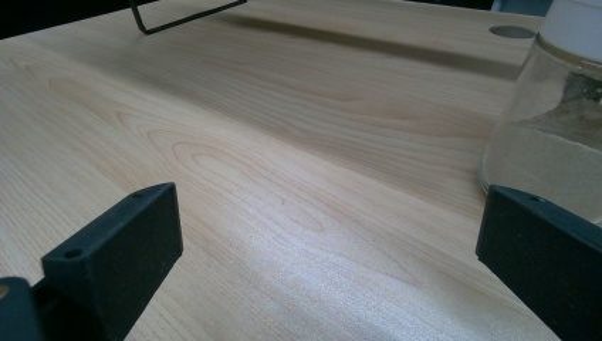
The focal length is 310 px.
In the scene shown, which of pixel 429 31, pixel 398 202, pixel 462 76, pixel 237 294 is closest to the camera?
pixel 237 294

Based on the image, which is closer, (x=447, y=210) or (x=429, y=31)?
(x=447, y=210)

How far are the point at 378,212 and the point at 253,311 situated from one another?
3.25 inches

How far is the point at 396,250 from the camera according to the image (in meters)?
0.15

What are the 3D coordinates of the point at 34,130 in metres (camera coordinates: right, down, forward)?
(-0.215, -0.032, 0.247)

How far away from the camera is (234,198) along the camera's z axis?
182 millimetres

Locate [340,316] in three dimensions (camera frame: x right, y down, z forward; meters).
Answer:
(0.016, 0.060, 0.127)

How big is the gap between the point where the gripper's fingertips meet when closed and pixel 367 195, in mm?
74

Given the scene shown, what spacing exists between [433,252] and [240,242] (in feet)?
0.31

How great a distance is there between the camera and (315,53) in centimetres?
35.5

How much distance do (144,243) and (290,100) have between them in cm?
21.5

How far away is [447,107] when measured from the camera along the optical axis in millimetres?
254

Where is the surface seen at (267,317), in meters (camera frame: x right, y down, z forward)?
(-0.014, 0.061, 0.128)

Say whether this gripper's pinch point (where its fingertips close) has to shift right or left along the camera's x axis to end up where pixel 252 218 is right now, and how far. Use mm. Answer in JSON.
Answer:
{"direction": "left", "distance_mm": 35}

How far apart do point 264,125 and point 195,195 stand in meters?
0.08

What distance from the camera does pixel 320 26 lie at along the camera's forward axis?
43.3cm

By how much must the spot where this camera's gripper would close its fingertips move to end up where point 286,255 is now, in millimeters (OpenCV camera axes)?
(-16, 35, 38)

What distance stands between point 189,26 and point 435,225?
1.459 feet

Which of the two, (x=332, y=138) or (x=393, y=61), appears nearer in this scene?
(x=332, y=138)

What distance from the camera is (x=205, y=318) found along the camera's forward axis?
0.13 meters

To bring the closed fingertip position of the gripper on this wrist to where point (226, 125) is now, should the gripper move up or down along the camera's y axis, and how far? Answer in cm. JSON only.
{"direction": "up", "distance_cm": 4.1}

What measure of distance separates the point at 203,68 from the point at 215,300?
266 millimetres

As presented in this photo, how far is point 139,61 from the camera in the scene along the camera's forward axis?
35.1 centimetres

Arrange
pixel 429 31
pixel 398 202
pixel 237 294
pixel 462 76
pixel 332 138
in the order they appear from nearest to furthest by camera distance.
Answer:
pixel 237 294 → pixel 398 202 → pixel 332 138 → pixel 462 76 → pixel 429 31

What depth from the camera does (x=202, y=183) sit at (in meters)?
0.19

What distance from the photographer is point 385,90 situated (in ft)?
0.92

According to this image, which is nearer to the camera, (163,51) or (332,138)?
(332,138)
